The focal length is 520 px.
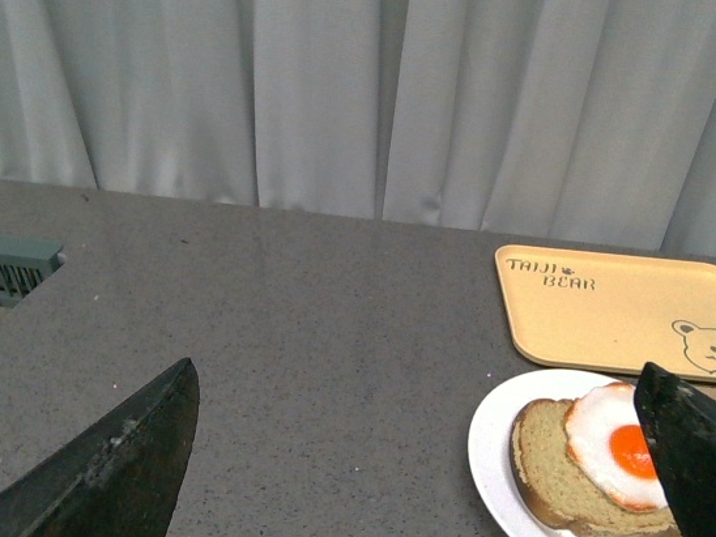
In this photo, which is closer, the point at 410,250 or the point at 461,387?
the point at 461,387

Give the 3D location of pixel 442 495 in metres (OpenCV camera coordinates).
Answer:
(0.063, 0.170, 0.383)

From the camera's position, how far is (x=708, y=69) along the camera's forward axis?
596mm

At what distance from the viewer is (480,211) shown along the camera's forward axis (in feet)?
2.41

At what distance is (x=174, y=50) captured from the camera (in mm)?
661

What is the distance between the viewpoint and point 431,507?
0.37 m

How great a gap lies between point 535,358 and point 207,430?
12.34 inches

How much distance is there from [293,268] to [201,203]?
0.23 meters

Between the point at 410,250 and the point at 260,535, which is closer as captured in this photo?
the point at 260,535

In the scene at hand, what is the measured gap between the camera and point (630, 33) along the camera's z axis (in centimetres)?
59.0

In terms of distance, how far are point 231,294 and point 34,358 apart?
0.655 feet

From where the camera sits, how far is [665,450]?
0.287ft

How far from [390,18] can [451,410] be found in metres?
0.46

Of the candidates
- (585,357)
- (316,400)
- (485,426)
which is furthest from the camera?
(585,357)

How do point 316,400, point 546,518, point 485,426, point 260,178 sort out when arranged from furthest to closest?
point 260,178 → point 316,400 → point 485,426 → point 546,518

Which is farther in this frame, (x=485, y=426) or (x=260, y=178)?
(x=260, y=178)

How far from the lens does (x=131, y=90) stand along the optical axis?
73.1 cm

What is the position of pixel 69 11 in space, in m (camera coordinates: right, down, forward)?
(-0.371, -0.332, 0.680)

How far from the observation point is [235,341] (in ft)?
1.72

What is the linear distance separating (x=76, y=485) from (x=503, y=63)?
66.0 cm

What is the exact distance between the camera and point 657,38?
1.926 feet

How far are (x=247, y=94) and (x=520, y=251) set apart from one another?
1.391ft

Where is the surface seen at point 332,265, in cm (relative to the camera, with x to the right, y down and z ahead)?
(-3.2, -0.3, 65.4)
